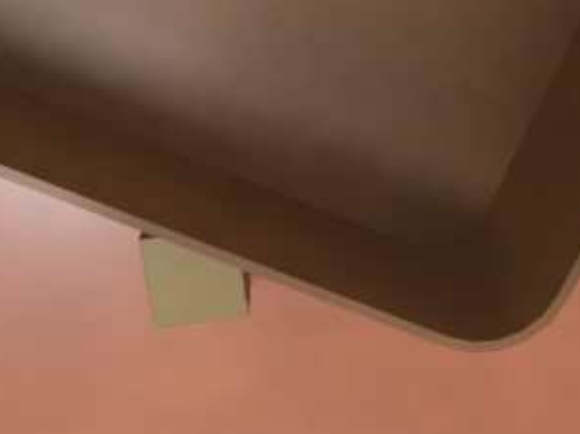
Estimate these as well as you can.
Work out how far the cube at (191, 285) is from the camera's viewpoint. about 0.237 metres
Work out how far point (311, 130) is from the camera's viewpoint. about 0.248 metres
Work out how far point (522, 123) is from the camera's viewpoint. about 0.249 metres
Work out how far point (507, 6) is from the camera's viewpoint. about 0.239 metres
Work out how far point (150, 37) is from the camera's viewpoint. about 0.239 metres
